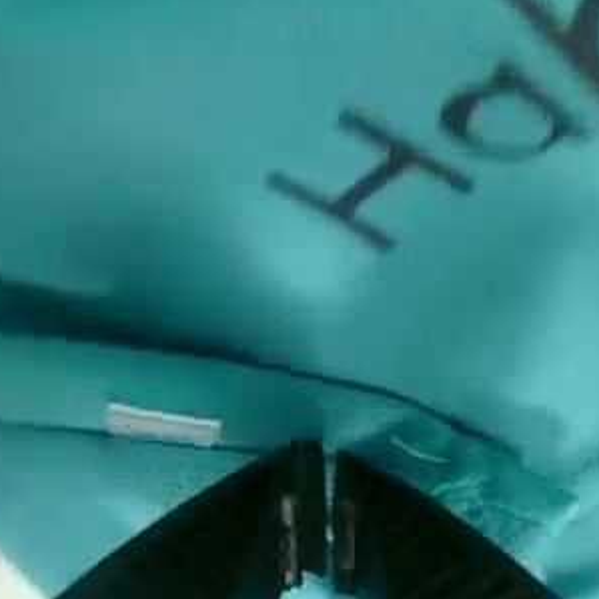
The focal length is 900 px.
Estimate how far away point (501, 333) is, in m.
0.134
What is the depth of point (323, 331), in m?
0.137
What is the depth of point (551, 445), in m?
0.142
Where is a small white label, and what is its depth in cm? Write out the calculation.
Position in the image: (163, 425)
Edge pixels: (104, 417), (219, 436)
Apparent span = sqrt((219 - 104)^2 + (436 - 417)^2) = 117 px
Actual span: about 1.8 cm
Depth = focal length * actual span / apparent span = 900 * 1.8 / 117 = 13.8 cm
